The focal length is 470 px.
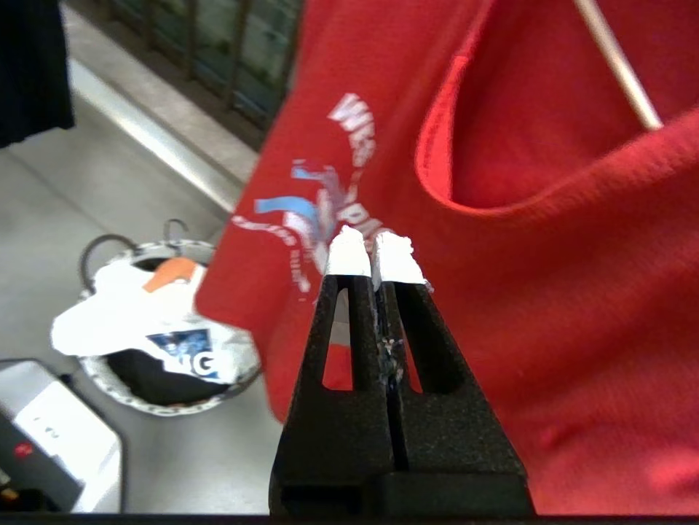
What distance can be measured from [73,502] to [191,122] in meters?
0.847

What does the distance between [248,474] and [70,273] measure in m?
0.661

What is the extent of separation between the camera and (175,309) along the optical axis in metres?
0.904

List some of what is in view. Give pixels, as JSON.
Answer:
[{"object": "basket", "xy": [159, 409]}]

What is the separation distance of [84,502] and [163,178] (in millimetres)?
820

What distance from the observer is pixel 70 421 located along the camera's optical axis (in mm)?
869

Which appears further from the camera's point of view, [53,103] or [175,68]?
[175,68]

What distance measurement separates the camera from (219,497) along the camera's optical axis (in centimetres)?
106.4

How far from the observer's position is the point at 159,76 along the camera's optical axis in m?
1.162

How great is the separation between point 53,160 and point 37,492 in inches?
33.23

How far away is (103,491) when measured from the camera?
0.847 m

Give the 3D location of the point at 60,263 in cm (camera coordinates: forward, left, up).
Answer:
(115.2, 72.5, -0.2)

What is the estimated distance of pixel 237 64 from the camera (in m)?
1.067

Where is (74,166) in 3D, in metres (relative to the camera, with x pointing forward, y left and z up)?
(1.249, 0.747, 0.261)

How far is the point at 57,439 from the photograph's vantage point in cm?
85.3

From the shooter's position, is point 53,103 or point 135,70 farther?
point 135,70

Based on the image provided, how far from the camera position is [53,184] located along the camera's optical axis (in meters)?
1.216
